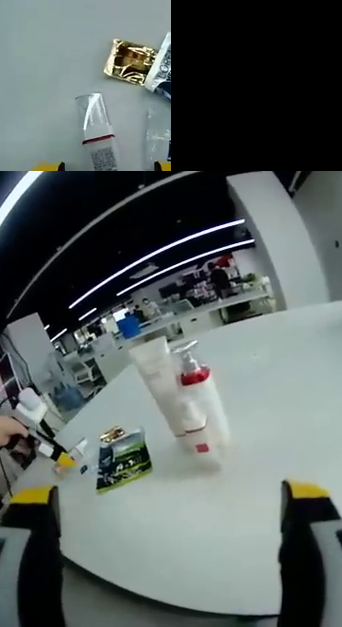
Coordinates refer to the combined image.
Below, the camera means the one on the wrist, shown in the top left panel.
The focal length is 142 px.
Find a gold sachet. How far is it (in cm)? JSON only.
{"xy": [130, 61], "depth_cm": 16.6}
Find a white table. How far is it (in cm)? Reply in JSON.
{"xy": [24, 59], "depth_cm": 16.9}
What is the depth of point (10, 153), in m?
0.127
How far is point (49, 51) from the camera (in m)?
0.173
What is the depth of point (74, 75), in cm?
16.0
